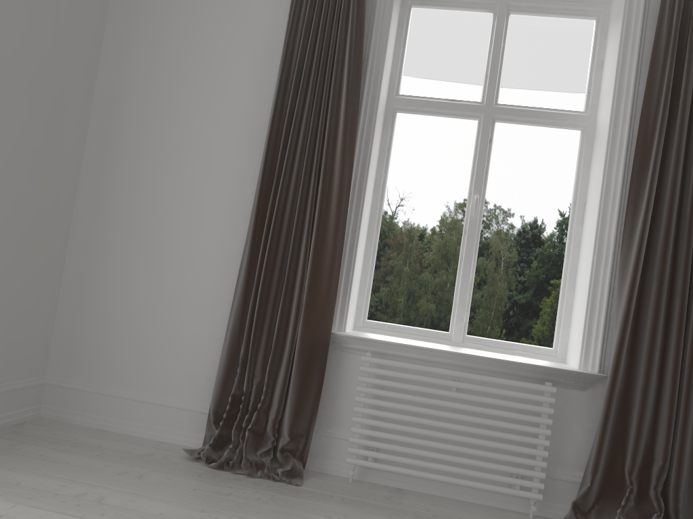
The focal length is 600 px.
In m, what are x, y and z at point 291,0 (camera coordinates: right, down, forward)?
(-0.28, -1.31, 3.03)

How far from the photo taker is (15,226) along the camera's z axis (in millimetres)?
2788

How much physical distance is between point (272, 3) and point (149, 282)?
1.59 meters

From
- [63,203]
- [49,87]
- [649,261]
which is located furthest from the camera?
[63,203]

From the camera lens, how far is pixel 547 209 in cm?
319

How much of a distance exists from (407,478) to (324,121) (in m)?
1.76

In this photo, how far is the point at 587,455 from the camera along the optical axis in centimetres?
274

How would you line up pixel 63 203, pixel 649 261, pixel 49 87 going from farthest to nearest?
pixel 63 203
pixel 49 87
pixel 649 261

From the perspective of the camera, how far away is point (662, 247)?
103 inches

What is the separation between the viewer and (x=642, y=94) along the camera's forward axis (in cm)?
281

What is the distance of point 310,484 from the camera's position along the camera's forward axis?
270cm

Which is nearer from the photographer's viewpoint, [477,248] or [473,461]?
[473,461]

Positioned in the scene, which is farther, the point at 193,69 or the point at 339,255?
the point at 193,69

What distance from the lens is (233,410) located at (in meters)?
2.89

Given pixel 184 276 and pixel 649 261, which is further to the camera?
pixel 184 276

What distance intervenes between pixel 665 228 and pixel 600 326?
52 cm

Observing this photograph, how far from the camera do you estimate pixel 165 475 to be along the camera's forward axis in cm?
254

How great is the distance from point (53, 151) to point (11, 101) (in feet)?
1.17

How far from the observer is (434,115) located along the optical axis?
10.9 ft

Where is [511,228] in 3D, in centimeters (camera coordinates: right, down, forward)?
(88, -16, 321)

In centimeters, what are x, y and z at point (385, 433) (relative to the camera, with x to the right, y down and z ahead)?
(18, 81, 277)

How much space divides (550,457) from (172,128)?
2480 millimetres

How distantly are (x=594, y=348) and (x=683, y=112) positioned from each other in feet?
3.67
